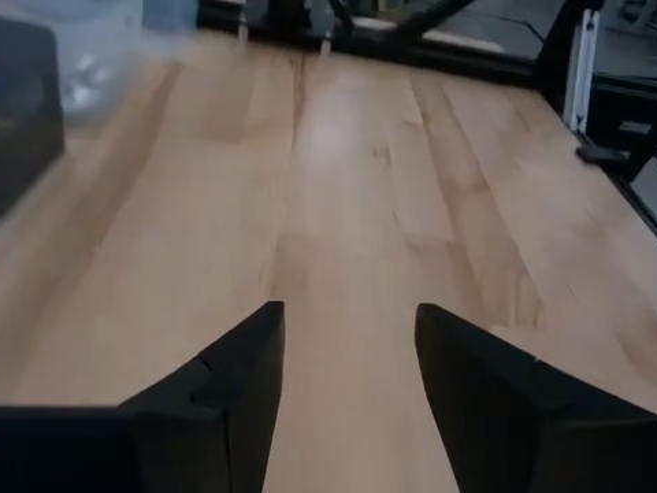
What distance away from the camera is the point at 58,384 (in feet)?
0.672

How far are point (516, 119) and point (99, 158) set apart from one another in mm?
466

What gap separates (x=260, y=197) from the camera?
0.338 m

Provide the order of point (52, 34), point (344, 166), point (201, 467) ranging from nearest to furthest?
point (201, 467) < point (52, 34) < point (344, 166)

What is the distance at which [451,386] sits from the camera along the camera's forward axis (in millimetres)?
86

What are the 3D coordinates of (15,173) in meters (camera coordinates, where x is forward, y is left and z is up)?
(0.271, 0.197, 0.046)

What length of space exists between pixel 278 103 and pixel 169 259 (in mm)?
245

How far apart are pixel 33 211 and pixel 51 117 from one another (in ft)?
0.229

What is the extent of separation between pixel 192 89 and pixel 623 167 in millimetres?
471

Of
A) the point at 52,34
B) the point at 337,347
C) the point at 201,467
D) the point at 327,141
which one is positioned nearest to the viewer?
the point at 201,467

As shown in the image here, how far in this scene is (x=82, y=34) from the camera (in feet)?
1.133

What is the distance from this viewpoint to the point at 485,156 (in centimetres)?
46.0

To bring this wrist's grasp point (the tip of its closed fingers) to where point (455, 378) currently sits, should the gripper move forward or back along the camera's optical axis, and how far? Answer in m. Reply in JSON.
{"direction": "back", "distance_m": 0.026}

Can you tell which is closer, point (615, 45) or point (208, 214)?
point (208, 214)

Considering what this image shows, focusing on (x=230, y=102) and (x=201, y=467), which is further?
(x=230, y=102)

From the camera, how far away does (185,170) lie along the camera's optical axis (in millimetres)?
345

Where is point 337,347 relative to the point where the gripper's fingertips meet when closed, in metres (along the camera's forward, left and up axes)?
(0.143, 0.002, -0.037)

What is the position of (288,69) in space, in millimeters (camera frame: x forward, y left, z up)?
(528, 49, 212)

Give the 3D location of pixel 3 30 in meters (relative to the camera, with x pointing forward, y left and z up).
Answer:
(0.300, 0.227, 0.150)

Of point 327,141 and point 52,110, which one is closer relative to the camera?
point 52,110

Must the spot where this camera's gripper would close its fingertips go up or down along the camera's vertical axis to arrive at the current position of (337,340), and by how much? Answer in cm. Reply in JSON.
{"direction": "down", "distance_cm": 3.4}

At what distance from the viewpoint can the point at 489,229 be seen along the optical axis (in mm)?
367

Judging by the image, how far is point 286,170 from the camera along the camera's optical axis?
0.372 metres

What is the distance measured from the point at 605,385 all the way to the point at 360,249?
0.569 feet

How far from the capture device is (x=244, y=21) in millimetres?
560

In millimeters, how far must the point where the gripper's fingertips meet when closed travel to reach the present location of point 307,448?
124

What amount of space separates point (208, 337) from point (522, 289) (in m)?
0.220
